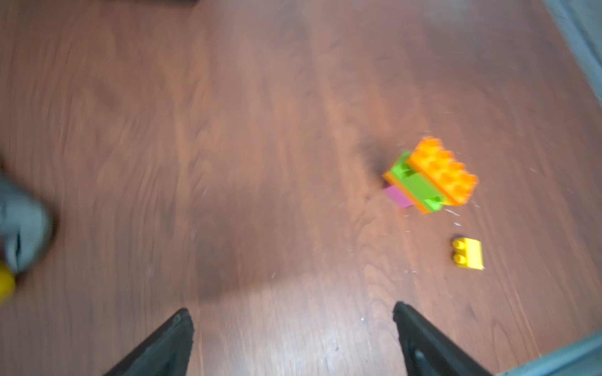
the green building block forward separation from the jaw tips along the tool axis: 17cm.
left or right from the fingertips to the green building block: Right.
